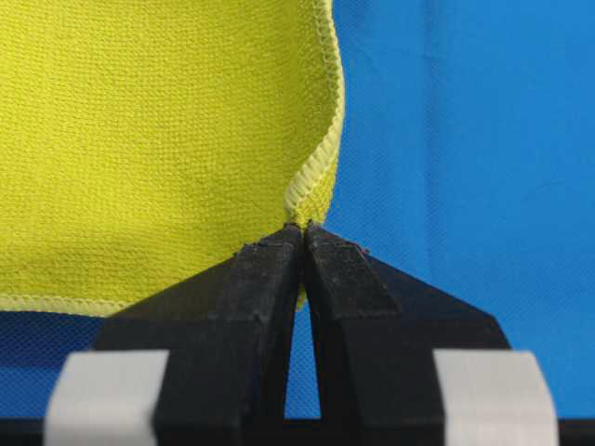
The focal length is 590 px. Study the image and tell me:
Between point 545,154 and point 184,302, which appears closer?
point 184,302

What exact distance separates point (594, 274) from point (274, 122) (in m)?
0.138

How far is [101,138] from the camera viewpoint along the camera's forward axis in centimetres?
19.7

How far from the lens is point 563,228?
230mm

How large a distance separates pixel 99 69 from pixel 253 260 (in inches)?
4.76

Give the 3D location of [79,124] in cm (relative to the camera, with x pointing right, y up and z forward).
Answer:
(-6.9, 3.2, 19.8)

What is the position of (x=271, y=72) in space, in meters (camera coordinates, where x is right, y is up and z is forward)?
(-0.005, 0.049, 0.197)

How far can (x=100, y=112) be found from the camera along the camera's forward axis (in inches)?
7.82

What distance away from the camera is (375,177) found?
221 mm

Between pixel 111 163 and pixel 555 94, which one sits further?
pixel 555 94

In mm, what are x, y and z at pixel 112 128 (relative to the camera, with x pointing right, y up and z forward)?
(-58, 30, 198)

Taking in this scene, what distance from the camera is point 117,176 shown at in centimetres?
19.5

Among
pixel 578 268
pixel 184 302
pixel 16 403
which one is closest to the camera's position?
pixel 184 302

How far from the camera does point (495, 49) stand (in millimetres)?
240

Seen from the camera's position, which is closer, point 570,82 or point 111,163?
point 111,163

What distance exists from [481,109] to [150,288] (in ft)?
0.477

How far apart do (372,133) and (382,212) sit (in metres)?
0.031

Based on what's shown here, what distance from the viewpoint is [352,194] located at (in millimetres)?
218

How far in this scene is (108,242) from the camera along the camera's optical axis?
0.188 m

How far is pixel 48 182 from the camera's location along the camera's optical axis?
0.634 feet

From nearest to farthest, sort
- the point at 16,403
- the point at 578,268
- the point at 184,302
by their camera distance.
1. the point at 184,302
2. the point at 16,403
3. the point at 578,268

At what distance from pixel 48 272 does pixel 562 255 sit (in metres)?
0.186

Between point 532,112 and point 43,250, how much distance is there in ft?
0.624
